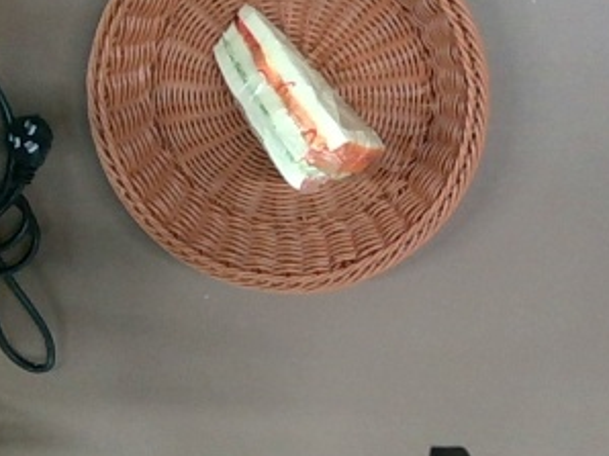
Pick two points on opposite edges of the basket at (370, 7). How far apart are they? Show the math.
Real size ~ 29.0 cm
Edge pixels: (88, 94), (487, 94)
Size in pixels = 487 - 88 = 399 px
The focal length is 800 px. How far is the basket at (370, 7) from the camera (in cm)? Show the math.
Depth = focal length * real size / size in pixels = 800 * 29.0 / 399 = 58.1 cm
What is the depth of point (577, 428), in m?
0.670
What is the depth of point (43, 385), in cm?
69.8
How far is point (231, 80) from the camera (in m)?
0.577
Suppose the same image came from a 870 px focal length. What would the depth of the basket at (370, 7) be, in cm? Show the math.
Depth = focal length * real size / size in pixels = 870 * 29.0 / 399 = 63.2 cm
